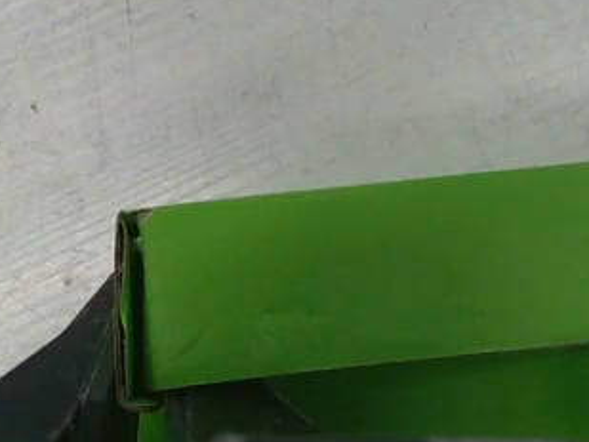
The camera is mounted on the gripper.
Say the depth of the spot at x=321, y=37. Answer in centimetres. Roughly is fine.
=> The depth is 18 centimetres.
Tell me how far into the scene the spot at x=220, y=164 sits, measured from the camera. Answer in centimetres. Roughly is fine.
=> It's roughly 18 centimetres from the lens.
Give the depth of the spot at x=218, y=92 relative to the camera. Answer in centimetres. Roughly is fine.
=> It's roughly 18 centimetres from the lens.
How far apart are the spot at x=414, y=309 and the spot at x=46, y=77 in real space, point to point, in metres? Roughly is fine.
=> Straight line: 0.12 metres.
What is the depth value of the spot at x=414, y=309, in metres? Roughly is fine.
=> The spot at x=414, y=309 sits about 0.09 metres away.
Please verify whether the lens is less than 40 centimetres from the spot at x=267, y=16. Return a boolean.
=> true
